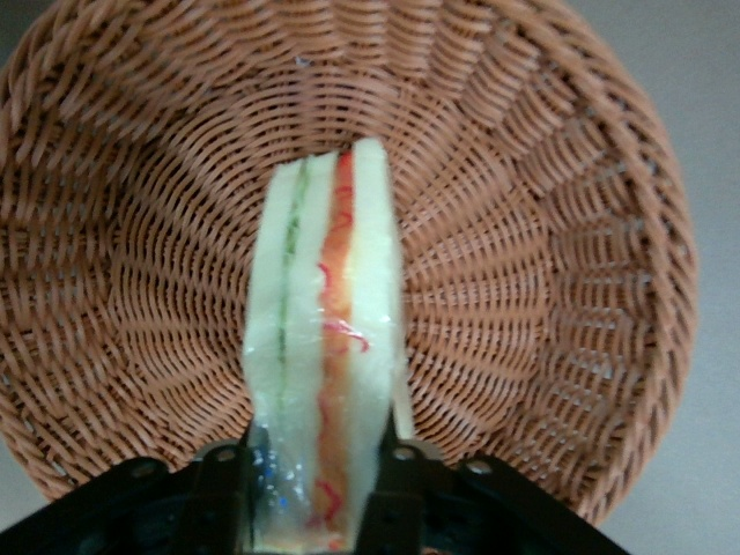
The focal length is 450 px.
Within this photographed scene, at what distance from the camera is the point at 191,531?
84 mm

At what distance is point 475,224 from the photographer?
19.9cm

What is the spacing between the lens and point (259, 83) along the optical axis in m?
0.196

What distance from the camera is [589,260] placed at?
188mm

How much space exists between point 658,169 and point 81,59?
0.211 metres

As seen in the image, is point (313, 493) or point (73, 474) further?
point (73, 474)

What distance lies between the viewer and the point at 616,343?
7.18 inches

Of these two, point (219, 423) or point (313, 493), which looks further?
point (219, 423)

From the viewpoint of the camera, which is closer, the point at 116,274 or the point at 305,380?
the point at 305,380

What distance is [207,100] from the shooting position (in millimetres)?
198

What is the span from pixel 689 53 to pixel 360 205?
0.548ft

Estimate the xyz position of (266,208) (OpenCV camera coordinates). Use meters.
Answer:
(-0.039, -0.027, 0.164)

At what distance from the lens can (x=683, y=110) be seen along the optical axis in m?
0.202

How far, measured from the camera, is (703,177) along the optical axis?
0.208 m

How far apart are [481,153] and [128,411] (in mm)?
215

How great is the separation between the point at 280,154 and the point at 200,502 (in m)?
0.151

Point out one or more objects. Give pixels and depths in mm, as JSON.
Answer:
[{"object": "sandwich", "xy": [330, 313], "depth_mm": 138}]

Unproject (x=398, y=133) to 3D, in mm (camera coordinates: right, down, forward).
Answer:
(11, -65, 195)
